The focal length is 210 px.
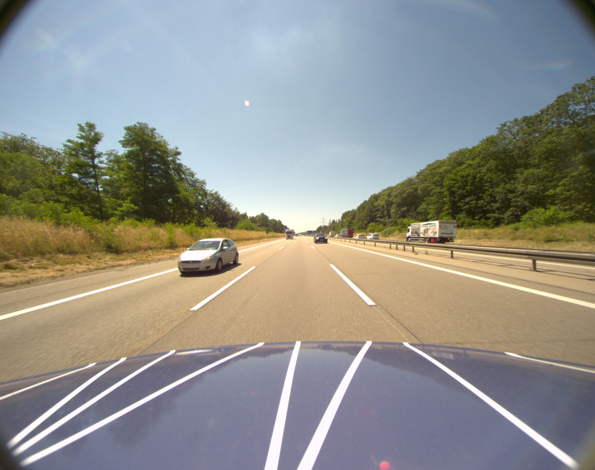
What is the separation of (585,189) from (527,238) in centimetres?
1605

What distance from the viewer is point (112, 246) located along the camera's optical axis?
44.6 feet

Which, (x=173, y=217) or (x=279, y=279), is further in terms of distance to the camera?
(x=173, y=217)

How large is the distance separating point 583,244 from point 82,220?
142 feet

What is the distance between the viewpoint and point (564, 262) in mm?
6319

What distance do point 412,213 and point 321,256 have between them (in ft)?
246

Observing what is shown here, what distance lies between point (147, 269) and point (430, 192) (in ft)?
270

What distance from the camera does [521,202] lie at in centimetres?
3860

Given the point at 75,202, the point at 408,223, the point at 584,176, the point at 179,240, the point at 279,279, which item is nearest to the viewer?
the point at 279,279

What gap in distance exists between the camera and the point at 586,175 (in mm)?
31223

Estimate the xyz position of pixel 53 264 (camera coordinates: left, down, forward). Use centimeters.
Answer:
(1173, 130, 998)

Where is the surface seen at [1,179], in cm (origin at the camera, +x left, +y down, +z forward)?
(3018, -584, 2123)

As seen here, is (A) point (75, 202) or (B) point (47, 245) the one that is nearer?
(B) point (47, 245)

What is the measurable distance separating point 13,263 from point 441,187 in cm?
7561

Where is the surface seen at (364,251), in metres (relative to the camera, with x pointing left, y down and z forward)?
(-5.61, 1.22, 17.71)

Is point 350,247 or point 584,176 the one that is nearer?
point 350,247

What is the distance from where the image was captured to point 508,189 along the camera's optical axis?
1623 inches

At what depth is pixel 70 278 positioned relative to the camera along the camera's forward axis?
29.9 feet

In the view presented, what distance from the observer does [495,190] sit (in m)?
47.4

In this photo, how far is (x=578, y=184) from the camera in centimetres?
3024

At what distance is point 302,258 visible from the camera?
14068 mm

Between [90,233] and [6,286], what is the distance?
269 inches

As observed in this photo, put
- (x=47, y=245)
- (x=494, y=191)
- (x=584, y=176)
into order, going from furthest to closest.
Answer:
1. (x=494, y=191)
2. (x=584, y=176)
3. (x=47, y=245)
